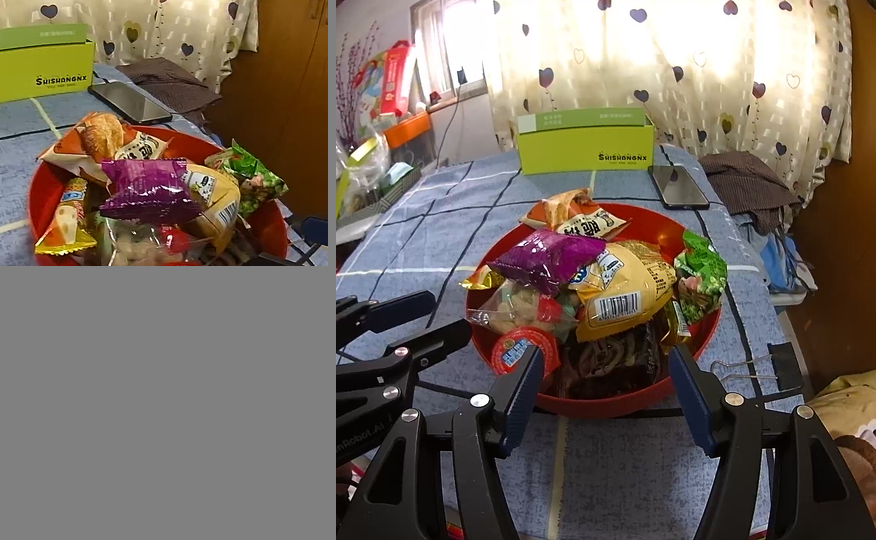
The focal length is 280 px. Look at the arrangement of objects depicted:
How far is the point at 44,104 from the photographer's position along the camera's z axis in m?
0.430

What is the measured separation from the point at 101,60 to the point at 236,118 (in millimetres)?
580

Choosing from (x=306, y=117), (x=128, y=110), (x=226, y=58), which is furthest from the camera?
(x=226, y=58)

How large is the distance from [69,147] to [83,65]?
1.008ft

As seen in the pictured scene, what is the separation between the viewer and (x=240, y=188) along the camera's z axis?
0.807 ft

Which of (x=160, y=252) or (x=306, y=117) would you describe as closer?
(x=160, y=252)

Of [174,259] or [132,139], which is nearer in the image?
[174,259]

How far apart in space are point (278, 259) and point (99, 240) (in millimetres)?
105

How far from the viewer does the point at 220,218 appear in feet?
0.620

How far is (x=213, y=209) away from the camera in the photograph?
7.61 inches

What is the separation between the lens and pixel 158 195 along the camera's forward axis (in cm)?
15.9

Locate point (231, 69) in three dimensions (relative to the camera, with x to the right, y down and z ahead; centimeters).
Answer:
(27.1, -26.2, 109.8)

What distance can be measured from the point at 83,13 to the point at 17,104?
1.525 feet

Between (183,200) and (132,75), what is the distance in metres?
0.627

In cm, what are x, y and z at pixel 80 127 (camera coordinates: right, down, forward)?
(-6.7, -0.6, 22.0)

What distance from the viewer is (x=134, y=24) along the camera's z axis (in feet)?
2.888

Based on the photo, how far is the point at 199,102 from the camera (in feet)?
2.567

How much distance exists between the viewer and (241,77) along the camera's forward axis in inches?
43.06

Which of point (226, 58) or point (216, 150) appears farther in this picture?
point (226, 58)

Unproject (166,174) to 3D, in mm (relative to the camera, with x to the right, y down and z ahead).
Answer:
(2, 25, 170)

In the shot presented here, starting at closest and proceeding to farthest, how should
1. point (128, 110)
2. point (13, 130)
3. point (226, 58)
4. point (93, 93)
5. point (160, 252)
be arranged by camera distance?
1. point (160, 252)
2. point (13, 130)
3. point (128, 110)
4. point (93, 93)
5. point (226, 58)

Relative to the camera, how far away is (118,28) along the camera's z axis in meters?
0.862

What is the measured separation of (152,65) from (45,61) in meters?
0.395
